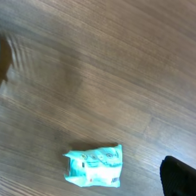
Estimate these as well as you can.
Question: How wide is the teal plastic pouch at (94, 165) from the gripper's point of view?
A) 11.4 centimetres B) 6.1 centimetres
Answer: B

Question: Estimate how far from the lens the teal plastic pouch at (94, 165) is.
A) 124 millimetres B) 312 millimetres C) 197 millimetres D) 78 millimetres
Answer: B

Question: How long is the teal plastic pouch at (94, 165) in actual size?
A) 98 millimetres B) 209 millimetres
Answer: A

